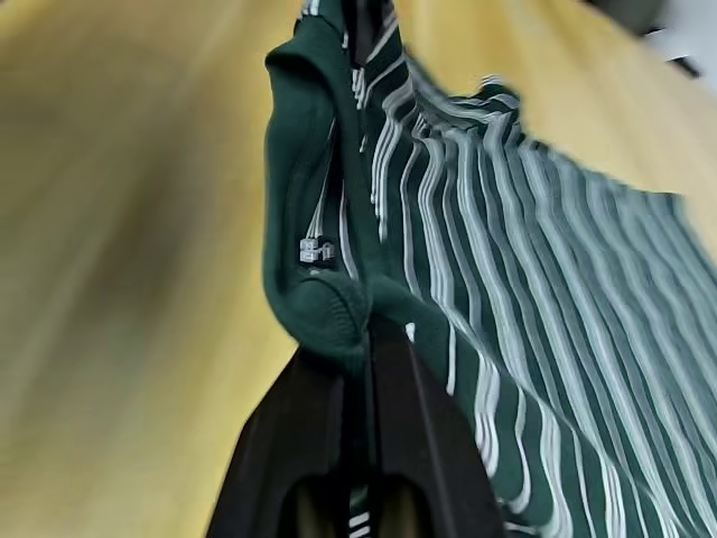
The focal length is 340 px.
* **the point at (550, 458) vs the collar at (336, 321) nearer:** The collar at (336, 321)
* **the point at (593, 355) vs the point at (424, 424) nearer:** The point at (424, 424)
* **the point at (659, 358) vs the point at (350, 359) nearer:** The point at (350, 359)
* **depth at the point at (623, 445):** 6.8 in
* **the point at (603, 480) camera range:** 5.9 in
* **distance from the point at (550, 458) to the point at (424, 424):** 4.7 in
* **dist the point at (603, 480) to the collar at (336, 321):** 6.2 in
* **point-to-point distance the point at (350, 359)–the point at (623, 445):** 7.2 in
